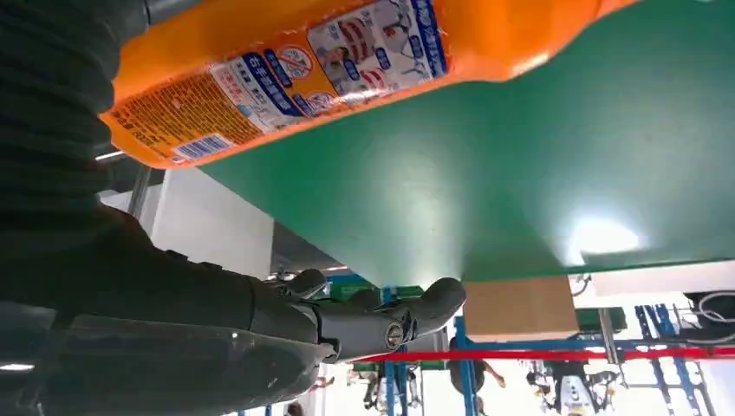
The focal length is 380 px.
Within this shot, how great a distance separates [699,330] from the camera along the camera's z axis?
0.80 m

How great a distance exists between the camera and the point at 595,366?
3.59 m

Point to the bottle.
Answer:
(347,52)
